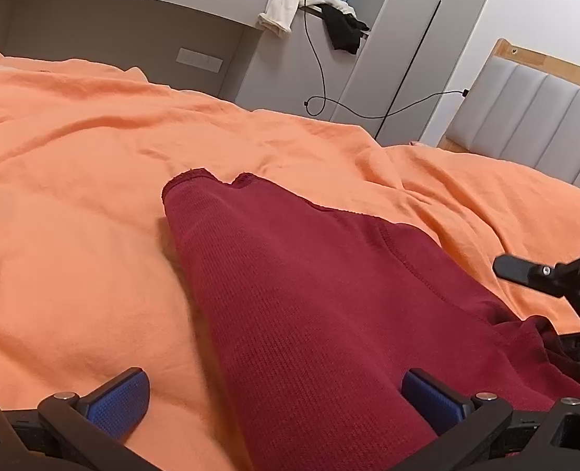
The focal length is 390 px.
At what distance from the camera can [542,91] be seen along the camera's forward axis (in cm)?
111.8

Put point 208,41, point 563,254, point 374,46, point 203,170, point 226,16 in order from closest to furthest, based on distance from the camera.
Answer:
point 203,170 → point 563,254 → point 226,16 → point 374,46 → point 208,41

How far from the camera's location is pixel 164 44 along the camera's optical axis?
1.931 metres

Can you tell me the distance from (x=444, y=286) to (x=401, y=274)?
0.153 ft

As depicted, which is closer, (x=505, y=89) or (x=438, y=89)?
(x=505, y=89)

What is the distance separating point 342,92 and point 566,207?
146.7cm

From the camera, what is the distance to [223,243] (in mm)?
184

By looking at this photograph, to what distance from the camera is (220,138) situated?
1.321ft

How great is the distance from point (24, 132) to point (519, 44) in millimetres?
2016

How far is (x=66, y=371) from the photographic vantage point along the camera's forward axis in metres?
0.128

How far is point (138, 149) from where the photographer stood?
29.9 centimetres

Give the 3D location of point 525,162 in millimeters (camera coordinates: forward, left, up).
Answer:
(1142, -805, 273)

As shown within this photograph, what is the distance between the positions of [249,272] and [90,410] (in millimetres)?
93

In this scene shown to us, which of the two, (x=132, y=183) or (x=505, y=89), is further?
(x=505, y=89)

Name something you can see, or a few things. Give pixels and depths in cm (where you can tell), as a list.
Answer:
- dark red knit garment (313,308)
- orange bedspread (10,214): 17.2 cm

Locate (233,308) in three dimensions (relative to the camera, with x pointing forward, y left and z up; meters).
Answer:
(0.157, 0.023, -0.030)

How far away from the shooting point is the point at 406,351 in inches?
6.66

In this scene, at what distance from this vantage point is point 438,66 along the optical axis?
185.5cm
